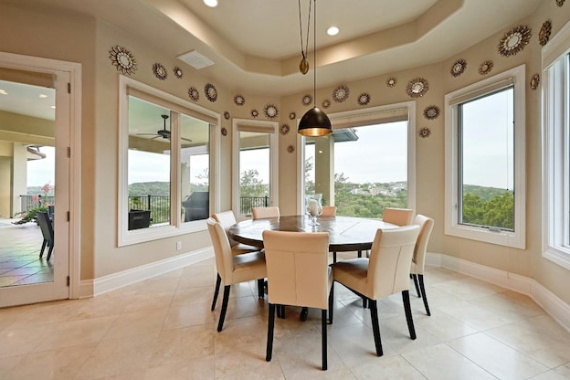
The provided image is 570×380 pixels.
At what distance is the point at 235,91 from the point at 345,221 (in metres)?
3.08

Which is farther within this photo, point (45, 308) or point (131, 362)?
point (45, 308)

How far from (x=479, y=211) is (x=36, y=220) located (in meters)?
5.01

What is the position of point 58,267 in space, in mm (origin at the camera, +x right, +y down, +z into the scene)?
(-2261, 772, 2548)

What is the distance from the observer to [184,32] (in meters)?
2.83

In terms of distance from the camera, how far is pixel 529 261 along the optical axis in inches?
102

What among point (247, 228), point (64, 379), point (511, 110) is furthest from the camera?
point (511, 110)

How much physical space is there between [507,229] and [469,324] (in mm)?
1450

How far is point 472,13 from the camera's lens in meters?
2.52

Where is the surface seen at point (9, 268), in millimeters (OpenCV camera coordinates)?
(-2694, 764, 2498)

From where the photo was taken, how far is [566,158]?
7.13ft

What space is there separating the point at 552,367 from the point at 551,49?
250 cm

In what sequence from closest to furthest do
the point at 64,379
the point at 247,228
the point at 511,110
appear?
the point at 64,379, the point at 247,228, the point at 511,110

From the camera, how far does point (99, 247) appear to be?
268 cm

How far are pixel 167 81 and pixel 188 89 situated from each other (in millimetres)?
352

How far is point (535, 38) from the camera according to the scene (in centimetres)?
245

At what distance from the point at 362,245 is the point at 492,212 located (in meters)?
2.33

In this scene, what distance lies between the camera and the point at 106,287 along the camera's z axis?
8.92ft

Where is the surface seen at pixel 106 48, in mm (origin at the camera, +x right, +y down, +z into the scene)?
(-1899, -1502, 2691)

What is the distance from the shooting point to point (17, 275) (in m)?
2.50

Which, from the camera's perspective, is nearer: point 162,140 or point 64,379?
point 64,379

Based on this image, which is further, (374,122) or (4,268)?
(374,122)

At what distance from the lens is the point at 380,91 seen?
387cm
